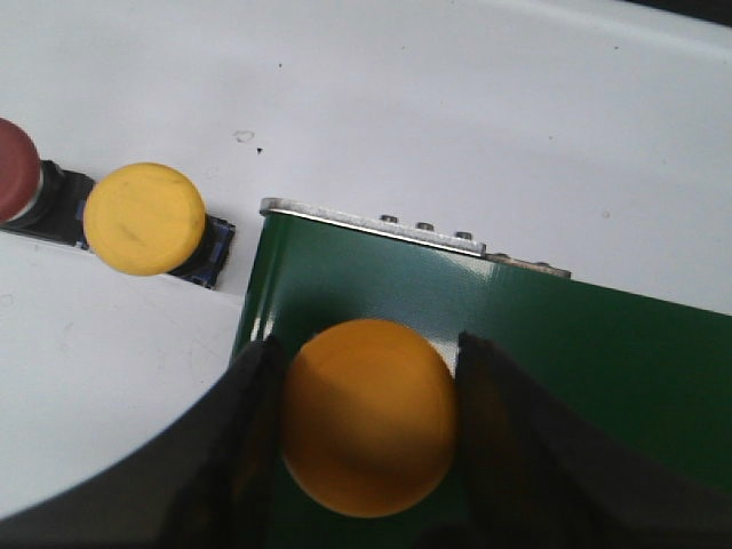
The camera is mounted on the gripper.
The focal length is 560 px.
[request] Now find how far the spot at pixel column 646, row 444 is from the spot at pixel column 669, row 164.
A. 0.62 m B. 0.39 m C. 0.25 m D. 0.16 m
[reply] D
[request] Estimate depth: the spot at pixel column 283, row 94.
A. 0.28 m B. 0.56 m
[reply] A
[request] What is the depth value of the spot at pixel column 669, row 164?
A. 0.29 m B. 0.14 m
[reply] A
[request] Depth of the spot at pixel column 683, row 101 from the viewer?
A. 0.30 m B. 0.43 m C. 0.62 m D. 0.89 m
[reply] A
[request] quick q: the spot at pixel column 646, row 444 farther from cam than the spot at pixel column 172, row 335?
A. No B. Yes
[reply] A
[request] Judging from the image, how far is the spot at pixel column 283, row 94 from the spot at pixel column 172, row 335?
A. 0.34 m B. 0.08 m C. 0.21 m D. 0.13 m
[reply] D
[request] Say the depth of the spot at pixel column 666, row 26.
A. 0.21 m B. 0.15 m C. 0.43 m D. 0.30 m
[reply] D
